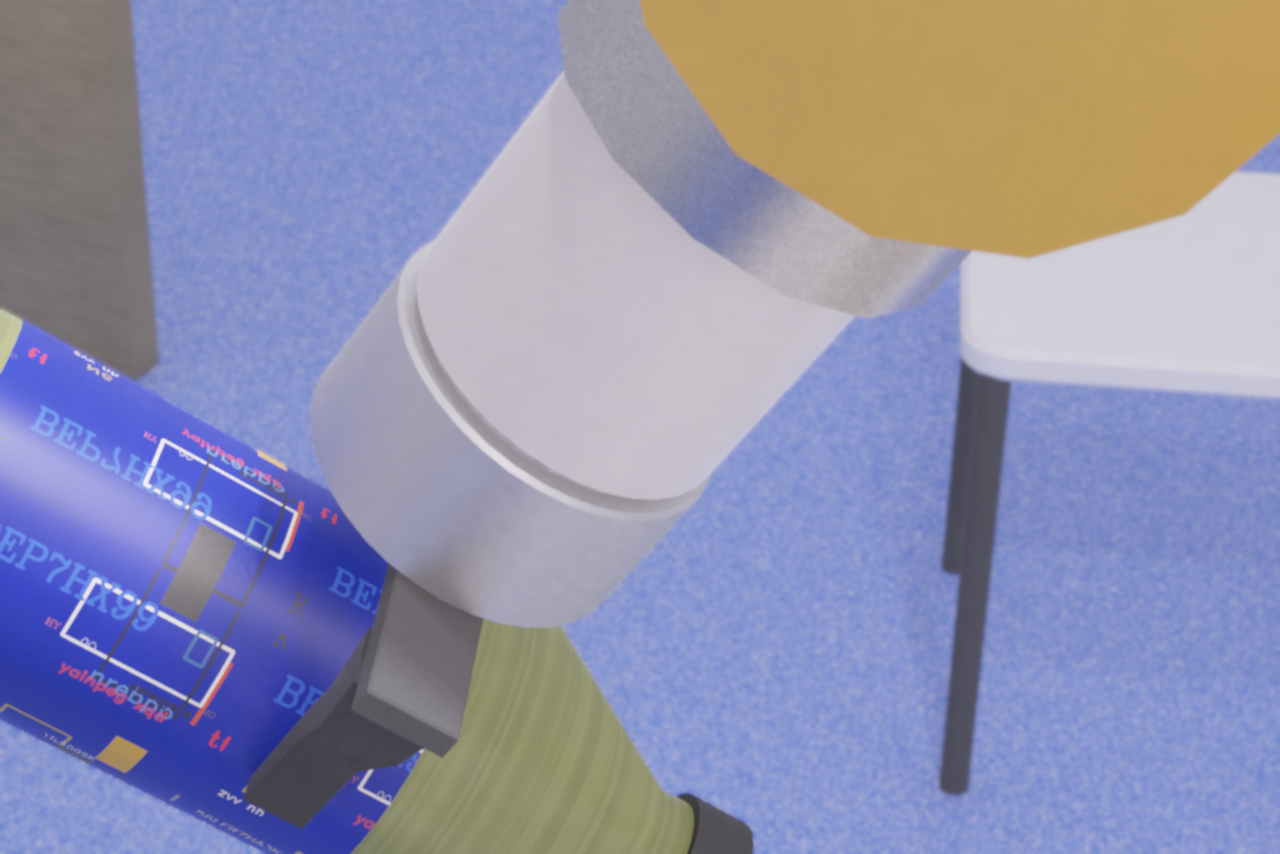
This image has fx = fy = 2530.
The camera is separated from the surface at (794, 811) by 7 feet.
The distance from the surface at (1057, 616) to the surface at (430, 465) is 7 feet.
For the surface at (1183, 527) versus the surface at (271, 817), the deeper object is the surface at (1183, 527).
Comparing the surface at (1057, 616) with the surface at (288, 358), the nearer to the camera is the surface at (1057, 616).
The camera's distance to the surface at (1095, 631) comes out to 8 feet.
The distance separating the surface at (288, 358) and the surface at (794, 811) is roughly 3 feet.
